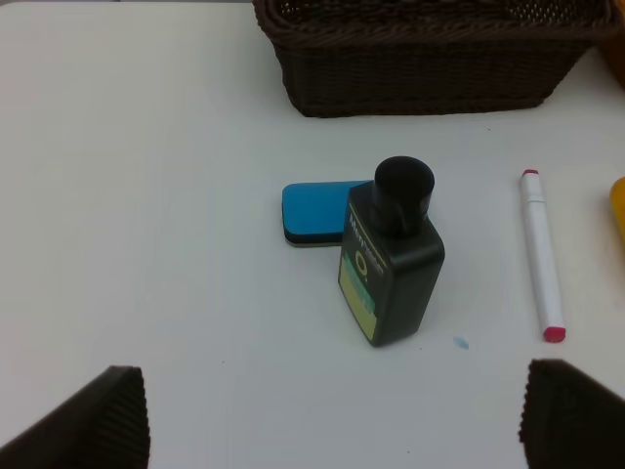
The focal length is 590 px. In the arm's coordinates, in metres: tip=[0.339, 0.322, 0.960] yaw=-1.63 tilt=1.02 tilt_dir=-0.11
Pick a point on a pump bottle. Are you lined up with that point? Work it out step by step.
Pump bottle: at (392, 264)
Going straight down, the gripper lands: below the image
Error right in the image ≈ 0.052 m
Error up in the image ≈ 0.126 m
Image right, in the arm's axes = (cos(yaw), sin(yaw)) = (cos(-1.63), sin(-1.63)) = (-0.059, -0.998)
Image up, in the arm's axes = (-sin(yaw), cos(yaw)) = (0.998, -0.059)
Move = error right * image right + error up * image up = 0.052 * (-0.059, -0.998) + 0.126 * (0.998, -0.059) = (0.123, -0.059) m
New position = tip + move = (0.339, 0.322) + (0.123, -0.059) = (0.462, 0.263) m
Distance to move = sqrt(0.123^2 + (-0.059)^2) = 0.136 m
Lined up (within 0.02 m)? 0.136 >= 0.02, so no
